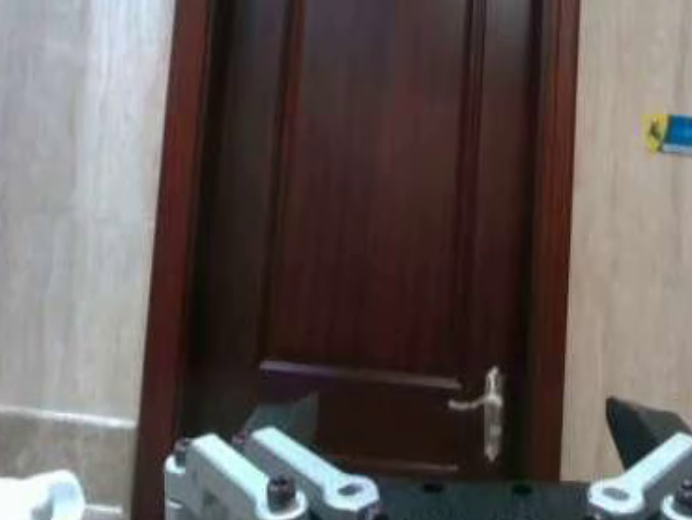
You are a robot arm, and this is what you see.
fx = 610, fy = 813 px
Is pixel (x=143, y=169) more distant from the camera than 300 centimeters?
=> no
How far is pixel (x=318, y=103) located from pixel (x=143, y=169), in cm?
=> 36 centimeters
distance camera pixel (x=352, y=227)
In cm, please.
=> 128 centimeters
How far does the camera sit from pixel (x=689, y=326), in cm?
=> 112 centimeters
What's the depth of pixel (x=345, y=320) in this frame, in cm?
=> 128 centimeters
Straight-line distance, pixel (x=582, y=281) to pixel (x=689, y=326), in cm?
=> 22 centimeters
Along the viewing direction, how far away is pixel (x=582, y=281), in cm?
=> 115 centimeters
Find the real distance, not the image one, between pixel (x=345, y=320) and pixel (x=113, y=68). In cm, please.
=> 59 centimeters
